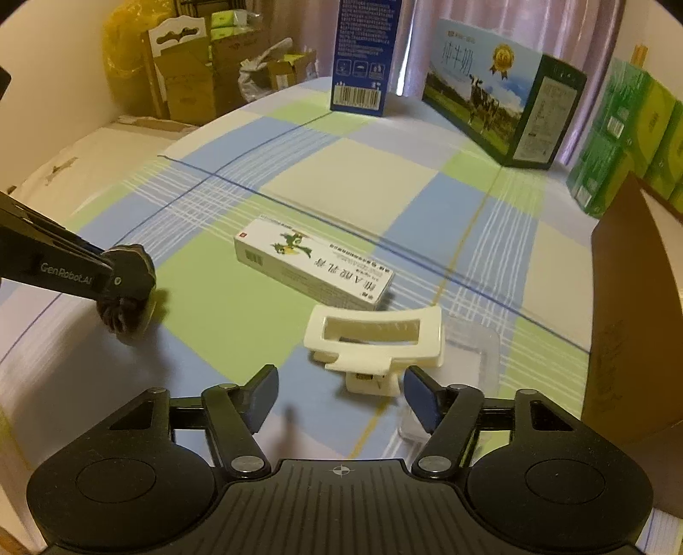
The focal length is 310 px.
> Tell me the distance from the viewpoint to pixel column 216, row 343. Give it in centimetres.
21.5
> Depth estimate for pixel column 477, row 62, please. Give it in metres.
0.384
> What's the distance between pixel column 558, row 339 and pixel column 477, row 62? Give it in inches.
17.5
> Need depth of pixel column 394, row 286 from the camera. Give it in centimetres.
26.3
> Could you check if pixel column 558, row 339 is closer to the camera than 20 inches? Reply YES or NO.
YES
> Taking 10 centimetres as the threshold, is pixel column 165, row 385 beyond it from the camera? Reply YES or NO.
YES
